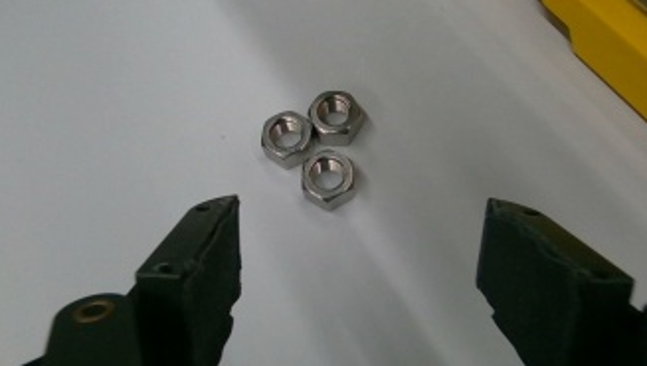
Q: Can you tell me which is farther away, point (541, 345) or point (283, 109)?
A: point (283, 109)
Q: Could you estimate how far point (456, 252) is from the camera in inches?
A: about 6.6 inches
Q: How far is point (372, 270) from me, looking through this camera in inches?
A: about 6.6 inches
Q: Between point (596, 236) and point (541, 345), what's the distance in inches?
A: about 4.3 inches
